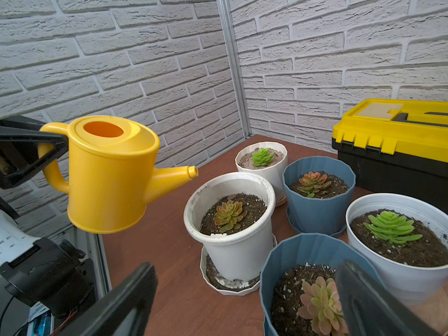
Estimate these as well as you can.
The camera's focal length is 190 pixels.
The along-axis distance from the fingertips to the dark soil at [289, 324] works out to 2.4in.
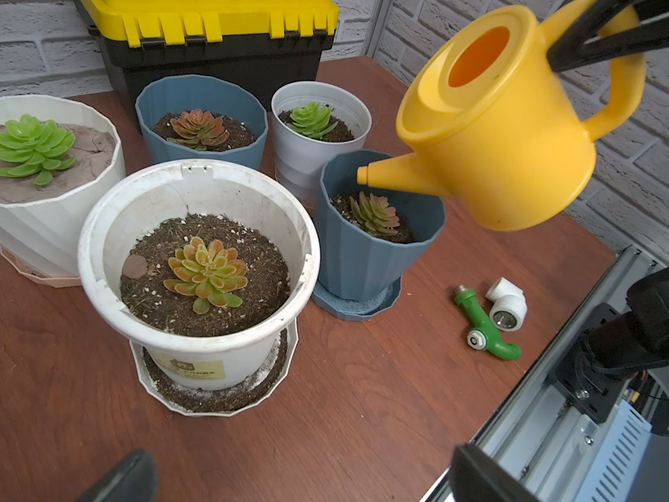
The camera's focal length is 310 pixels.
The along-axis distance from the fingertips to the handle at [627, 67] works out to 6.3in.
